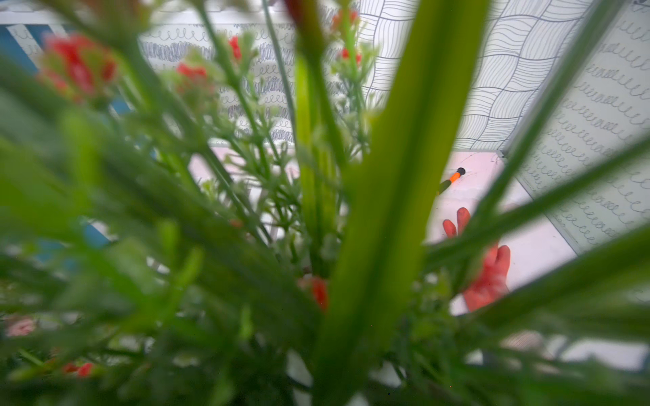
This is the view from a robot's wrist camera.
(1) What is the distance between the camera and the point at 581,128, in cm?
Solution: It's roughly 41.6 centimetres from the lens.
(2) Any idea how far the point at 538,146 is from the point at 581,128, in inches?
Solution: Around 3.5 inches, point to point.
